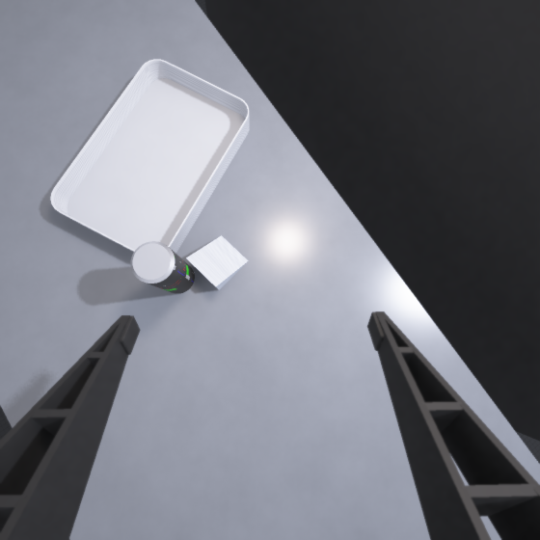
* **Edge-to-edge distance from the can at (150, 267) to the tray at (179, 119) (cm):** 0.8 centimetres
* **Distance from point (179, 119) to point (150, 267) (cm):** 32.8 centimetres
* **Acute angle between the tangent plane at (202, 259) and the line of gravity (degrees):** 57 deg
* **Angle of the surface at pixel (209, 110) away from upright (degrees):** 90 deg
